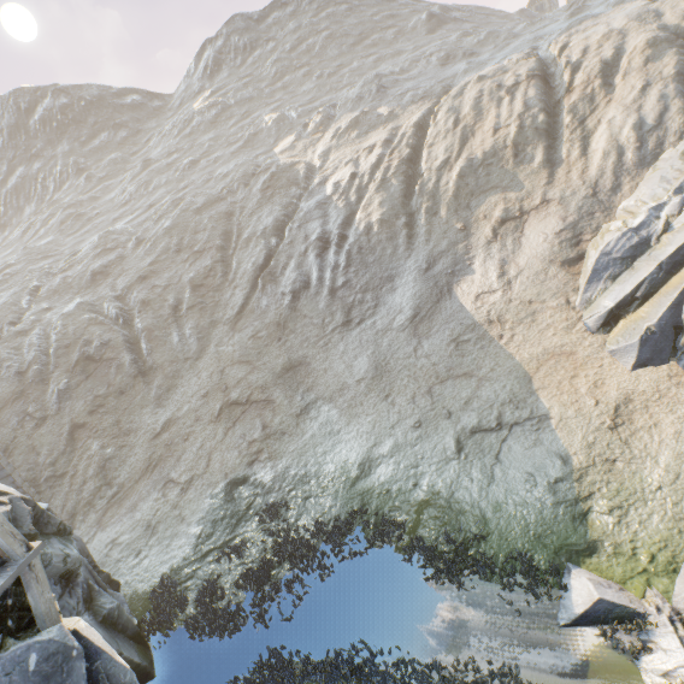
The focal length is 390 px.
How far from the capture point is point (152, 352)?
1044 inches

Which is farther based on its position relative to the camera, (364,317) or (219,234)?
(219,234)

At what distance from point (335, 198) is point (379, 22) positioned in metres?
67.9

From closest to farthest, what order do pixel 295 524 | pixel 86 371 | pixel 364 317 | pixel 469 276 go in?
pixel 295 524 → pixel 469 276 → pixel 364 317 → pixel 86 371

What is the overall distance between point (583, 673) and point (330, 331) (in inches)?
700

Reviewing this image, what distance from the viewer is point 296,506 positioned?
14.8 metres

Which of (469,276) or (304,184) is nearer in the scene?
(469,276)

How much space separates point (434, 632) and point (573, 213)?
64.8 ft

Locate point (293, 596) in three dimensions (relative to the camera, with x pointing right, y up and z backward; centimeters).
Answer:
(-155, -805, -1181)

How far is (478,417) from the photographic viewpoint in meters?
14.9

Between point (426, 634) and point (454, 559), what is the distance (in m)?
2.12

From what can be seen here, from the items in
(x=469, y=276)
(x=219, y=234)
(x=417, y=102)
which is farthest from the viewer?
(x=417, y=102)

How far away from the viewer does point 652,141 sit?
19643 millimetres

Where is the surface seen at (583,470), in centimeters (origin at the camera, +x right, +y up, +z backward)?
(718, -384, -1156)

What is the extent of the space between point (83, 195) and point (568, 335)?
78382 millimetres

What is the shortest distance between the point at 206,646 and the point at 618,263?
2052cm

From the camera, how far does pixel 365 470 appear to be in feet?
49.7

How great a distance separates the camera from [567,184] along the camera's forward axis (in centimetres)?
2154

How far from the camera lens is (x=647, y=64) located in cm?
2273

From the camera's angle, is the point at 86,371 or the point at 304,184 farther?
the point at 304,184

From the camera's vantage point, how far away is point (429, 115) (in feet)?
121

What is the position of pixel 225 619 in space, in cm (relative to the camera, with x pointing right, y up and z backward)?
(-367, -877, -1172)

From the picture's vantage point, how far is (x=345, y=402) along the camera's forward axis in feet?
61.8
